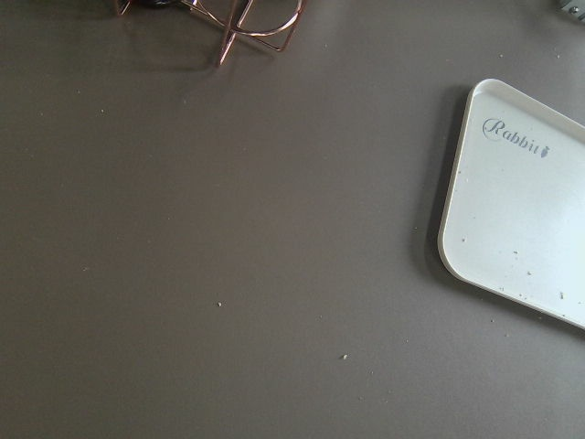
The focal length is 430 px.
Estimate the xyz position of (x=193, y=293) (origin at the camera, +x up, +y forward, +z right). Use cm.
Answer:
(-5.4, 32.6, -7.6)

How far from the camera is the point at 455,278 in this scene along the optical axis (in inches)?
15.75

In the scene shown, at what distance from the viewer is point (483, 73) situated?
0.461m

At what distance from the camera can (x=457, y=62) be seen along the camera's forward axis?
1.485 feet

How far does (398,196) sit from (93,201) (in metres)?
0.260

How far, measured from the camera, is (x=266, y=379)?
1.082 ft

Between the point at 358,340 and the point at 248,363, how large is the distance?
96mm

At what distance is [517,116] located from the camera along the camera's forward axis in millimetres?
461

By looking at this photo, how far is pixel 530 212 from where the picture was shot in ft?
1.448

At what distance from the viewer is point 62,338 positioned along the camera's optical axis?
11.55 inches

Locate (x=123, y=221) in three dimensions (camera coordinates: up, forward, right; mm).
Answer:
(0, 320, -127)

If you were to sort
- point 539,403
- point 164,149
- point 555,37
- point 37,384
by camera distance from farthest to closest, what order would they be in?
point 555,37, point 539,403, point 164,149, point 37,384

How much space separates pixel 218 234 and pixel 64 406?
15.8 centimetres

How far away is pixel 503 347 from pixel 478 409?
0.206ft

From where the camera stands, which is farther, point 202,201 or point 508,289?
point 508,289

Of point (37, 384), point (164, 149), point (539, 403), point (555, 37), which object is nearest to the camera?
point (37, 384)

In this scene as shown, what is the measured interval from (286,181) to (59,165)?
0.575 feet

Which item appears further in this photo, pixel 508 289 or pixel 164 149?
pixel 508 289

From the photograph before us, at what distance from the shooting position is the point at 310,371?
341 mm

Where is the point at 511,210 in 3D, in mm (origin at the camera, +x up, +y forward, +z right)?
(11, 434, 223)

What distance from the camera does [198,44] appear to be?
36.7cm

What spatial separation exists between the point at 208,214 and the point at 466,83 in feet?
1.012

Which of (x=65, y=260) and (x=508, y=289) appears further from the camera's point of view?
(x=508, y=289)
